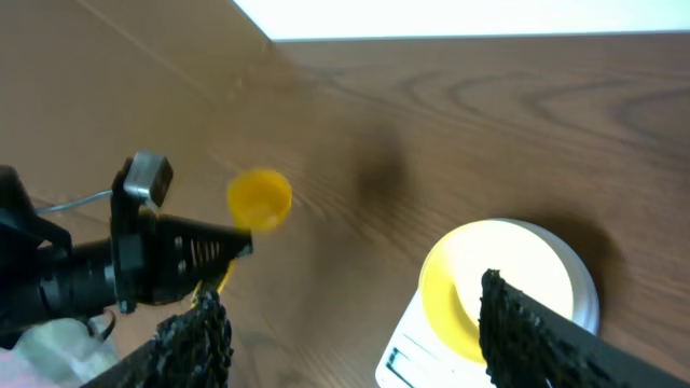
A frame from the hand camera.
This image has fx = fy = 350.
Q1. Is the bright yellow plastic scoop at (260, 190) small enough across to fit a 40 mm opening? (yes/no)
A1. No.

